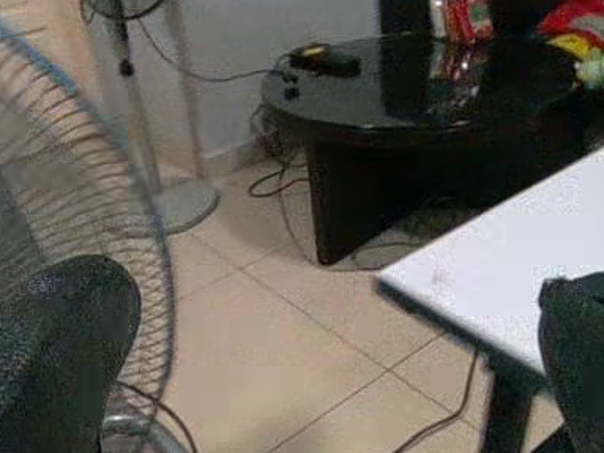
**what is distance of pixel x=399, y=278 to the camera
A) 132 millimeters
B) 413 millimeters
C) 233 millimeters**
B

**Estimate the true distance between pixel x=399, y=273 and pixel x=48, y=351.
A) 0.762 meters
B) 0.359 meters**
B

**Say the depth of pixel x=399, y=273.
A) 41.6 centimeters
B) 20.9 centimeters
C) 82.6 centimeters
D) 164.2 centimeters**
A

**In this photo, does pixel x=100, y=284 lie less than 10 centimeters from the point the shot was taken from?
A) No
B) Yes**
B

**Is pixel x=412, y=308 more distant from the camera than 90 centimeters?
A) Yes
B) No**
B

